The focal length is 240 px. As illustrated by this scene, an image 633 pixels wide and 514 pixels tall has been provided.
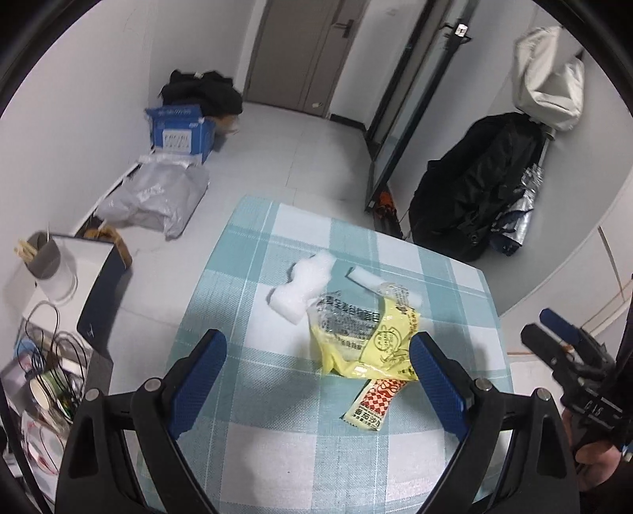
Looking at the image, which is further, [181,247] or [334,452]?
[181,247]

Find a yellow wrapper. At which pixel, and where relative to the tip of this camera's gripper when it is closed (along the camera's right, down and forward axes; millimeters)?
[364,336], offset (50, 33, 105)

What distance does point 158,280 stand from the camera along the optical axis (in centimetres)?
62.2

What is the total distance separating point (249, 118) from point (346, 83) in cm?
96.9

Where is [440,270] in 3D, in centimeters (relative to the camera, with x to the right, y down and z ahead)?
(19.4, 0.1, 34.2)

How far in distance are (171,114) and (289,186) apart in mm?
664

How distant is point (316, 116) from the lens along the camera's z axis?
197.2cm

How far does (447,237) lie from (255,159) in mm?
1047

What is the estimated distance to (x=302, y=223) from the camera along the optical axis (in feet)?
1.029

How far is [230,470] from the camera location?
13.1cm

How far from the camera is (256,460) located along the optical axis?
0.143 meters

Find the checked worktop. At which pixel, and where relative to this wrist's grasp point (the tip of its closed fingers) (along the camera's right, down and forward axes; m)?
(276, 446), offset (-0.030, 0.107, 0.025)

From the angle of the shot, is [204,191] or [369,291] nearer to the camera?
[369,291]

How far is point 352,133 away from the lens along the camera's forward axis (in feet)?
6.233

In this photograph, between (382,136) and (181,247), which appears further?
(382,136)

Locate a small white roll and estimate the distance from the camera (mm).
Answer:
(365, 276), 274 mm

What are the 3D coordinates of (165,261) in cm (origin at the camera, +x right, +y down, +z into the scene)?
(-47.2, -2.6, 66.7)

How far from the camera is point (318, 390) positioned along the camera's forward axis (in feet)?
0.643

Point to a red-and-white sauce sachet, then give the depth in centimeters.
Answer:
(376, 401), 19.6 centimeters

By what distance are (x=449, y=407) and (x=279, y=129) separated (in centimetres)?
182.3

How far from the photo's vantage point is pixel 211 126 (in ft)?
3.108
